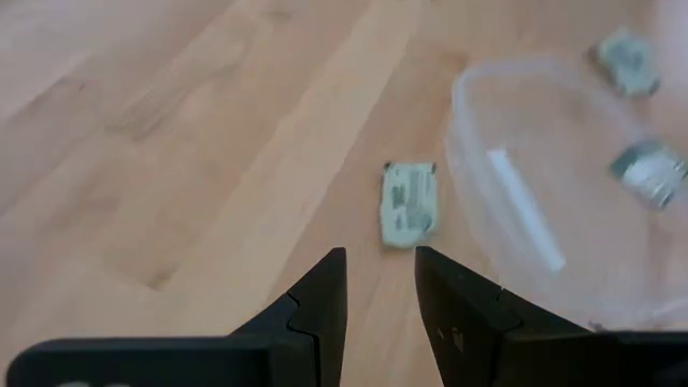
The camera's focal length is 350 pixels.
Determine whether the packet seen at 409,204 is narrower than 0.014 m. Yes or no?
No
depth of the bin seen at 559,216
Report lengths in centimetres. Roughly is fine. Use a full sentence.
Seen from the camera, the bin seen at 559,216 lies at a depth of 21 cm.
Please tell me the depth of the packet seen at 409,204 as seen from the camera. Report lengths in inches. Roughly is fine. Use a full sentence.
The camera sees the packet seen at 409,204 at a depth of 8 in.
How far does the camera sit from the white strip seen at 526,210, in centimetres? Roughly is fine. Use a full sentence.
Along the camera's viewing axis, the white strip seen at 526,210 is 21 cm out.
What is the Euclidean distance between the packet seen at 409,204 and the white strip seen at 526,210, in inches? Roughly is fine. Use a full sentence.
Measured point to point, the packet seen at 409,204 and the white strip seen at 526,210 are 3 in apart.
